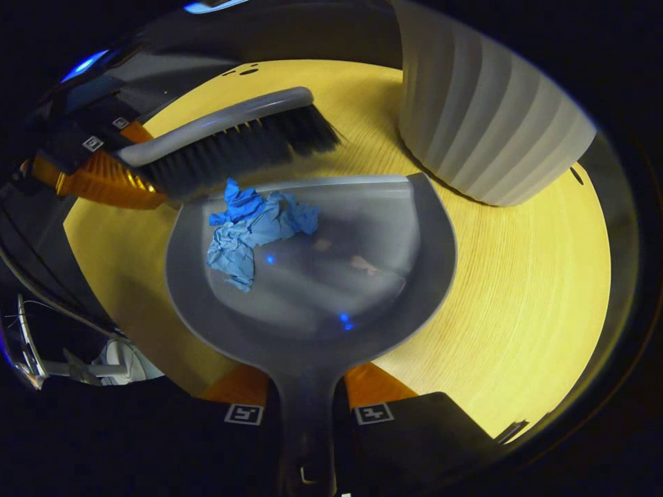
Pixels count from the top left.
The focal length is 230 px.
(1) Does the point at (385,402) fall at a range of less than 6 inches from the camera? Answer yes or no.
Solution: Yes
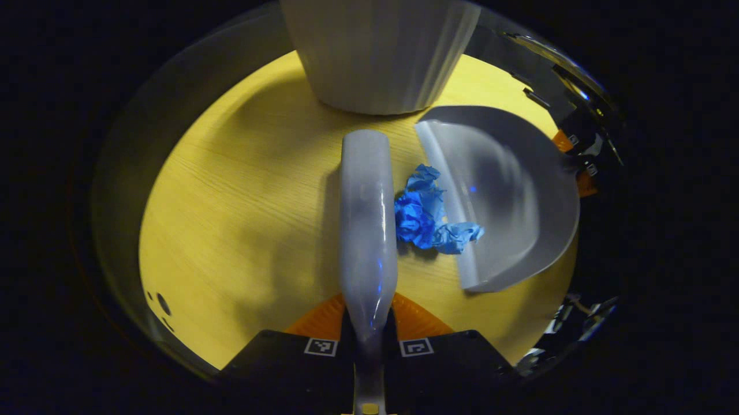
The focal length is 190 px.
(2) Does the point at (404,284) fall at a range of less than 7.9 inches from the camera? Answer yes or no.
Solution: Yes
